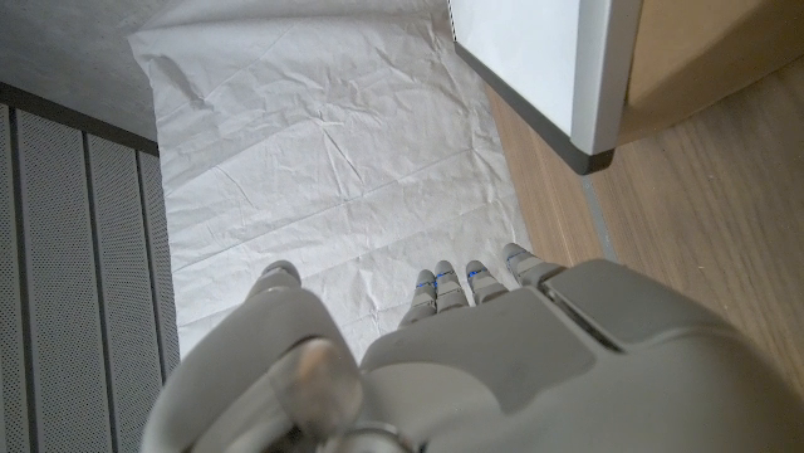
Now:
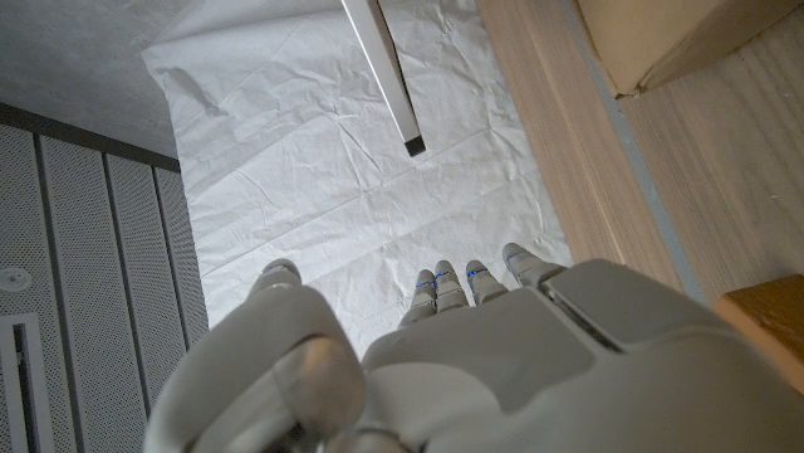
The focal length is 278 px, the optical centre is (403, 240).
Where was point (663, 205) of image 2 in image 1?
[615, 253]
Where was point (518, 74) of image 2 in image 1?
[500, 101]
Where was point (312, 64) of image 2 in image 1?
[301, 68]
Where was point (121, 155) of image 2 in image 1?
[104, 136]
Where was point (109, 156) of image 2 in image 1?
[91, 137]
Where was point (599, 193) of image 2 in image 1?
[565, 229]
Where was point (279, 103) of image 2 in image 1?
[266, 103]
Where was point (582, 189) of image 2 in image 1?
[551, 222]
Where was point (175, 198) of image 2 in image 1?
[158, 184]
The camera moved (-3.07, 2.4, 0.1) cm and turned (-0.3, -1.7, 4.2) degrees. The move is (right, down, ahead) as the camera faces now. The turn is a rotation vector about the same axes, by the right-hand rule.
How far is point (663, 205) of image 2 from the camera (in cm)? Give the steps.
Match in image 1: (615, 253)
Lens distortion: small
With the camera's turn undone = (615, 253) rotated by (0.3, 1.7, -4.2) degrees = (629, 236)
Shift in x = 629 − 663 = -34 px
Pixels from centre = 629 − 403 = 226 px
Depth = (focal length × move right − pixels from centre × move ahead) ÷ shift = (278 × (-3.07) − 226 × 0.1) ÷ (-34) = (-853.46 − 22.6) ÷ (-34) = -876.06 ÷ (-34) = 25.8 cm
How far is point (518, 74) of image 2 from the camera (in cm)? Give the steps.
Match in image 1: (500, 101)
Lens distortion: small, but non-square pixels can throw off triangulation
Estimated depth ≈ 49.0 cm
